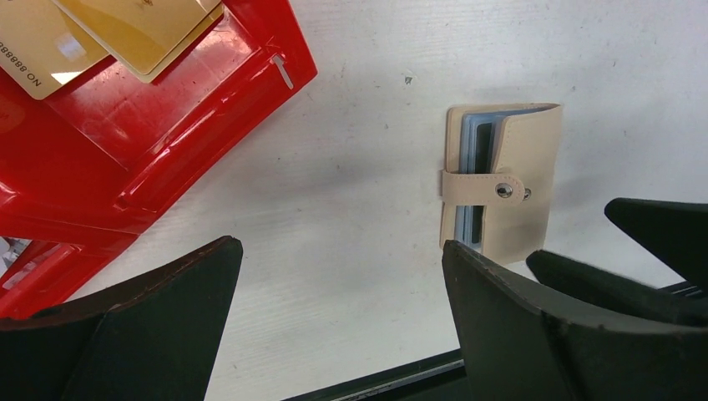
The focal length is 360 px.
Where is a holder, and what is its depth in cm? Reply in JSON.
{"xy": [522, 150], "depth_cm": 23.9}
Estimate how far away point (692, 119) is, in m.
0.305
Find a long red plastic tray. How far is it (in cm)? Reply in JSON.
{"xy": [125, 117], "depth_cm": 18.4}
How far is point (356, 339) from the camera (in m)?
0.276
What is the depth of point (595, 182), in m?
0.296
